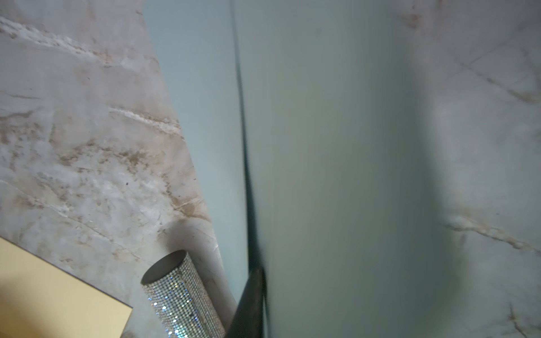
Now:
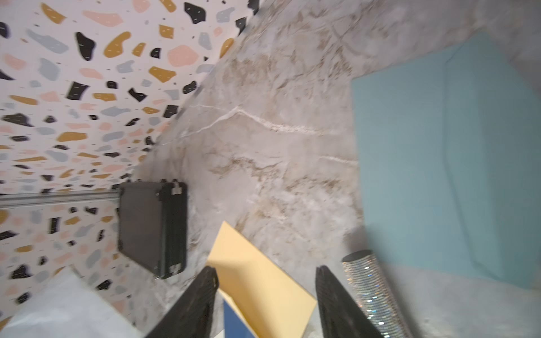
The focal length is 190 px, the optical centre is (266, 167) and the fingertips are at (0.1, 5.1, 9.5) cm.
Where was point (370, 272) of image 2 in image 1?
[178, 289]
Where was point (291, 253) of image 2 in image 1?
[88, 257]
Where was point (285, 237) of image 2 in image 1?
[76, 236]
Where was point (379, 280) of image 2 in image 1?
[190, 294]
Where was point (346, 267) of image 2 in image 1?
[148, 290]
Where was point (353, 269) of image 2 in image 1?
[156, 290]
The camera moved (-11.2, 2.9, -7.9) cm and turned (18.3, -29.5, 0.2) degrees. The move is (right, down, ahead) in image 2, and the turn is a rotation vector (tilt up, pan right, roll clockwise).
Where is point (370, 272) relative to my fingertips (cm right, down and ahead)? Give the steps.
Same point in image 1: (178, 289)
Lens distortion: small
With the camera's turn undone = (178, 289) rotated by (-18.3, 29.5, -0.2) degrees = (273, 378)
Disparity in y = 378 - 272 = 106 px
Pixels from centre = 378 - 167 = 211 px
Depth = (focal length * move down - pixels from centre * move ahead) / disparity = (190 * 2.9 - 211 * (-7.9)) / 106 = (551 - (-1666.9)) / 106 = 2217.9 / 106 = 20.9 cm
Right of the camera ≈ 11.5 cm
Down from the camera ≈ 10.8 cm
Offset = (right, down, depth) - fingertips = (11.5, 10.8, 20.9) - (0.1, 5.1, 9.5) = (11.4, 5.7, 11.4) cm
Between the fingers? no
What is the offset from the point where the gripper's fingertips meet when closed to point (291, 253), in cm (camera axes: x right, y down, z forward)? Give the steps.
Same point in image 1: (88, 257)
Lens distortion: small
With the camera's turn undone = (88, 257) rotated by (-18.3, 29.5, -0.2) degrees = (204, 306)
Disparity in x = 204 - 291 = -87 px
Pixels from centre = 204 - 266 = -62 px
Depth = (focal length * move right - pixels from centre * move ahead) / disparity = (190 * (-11.2) - (-62) * (-7.9)) / (-87) = (-2128 - 489.8) / (-87) = -2617.8 / (-87) = 30.1 cm
Right of the camera ≈ 3.9 cm
Down from the camera ≈ 12.6 cm
Offset = (right, down, depth) - fingertips = (3.9, 12.6, 30.1) - (0.1, 5.1, 9.5) = (3.8, 7.5, 20.6) cm
Between the fingers? no
